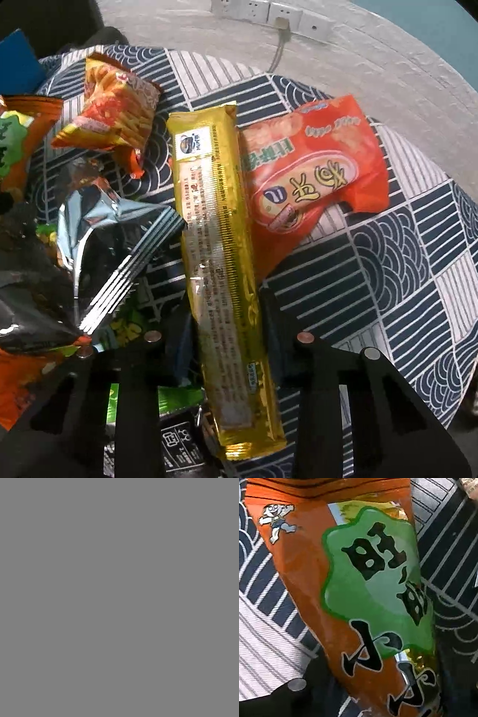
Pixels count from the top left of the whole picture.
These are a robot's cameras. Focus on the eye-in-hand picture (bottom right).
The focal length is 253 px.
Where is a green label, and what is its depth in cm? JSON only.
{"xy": [358, 563], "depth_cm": 8.4}
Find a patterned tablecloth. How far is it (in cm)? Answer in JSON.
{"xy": [260, 624], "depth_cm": 12.7}
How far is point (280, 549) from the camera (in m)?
0.08
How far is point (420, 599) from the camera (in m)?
0.09
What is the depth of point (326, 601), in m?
0.08
